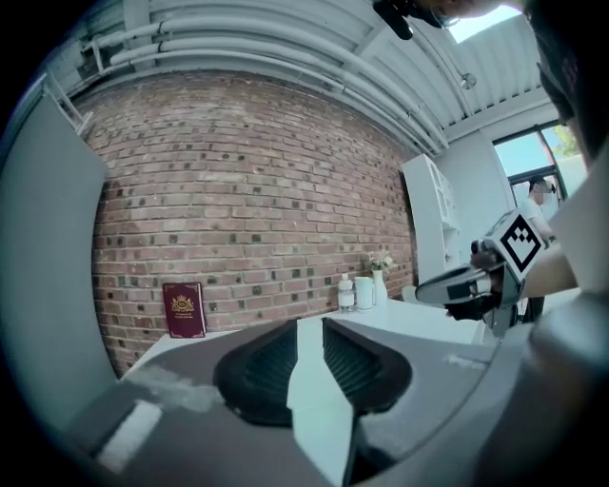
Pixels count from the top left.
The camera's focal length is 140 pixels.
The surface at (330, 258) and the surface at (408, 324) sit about 48cm from each other.
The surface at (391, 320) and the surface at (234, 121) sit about 128cm from each other.
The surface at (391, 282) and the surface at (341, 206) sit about 68cm from each other.
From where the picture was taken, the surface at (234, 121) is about 60cm away.
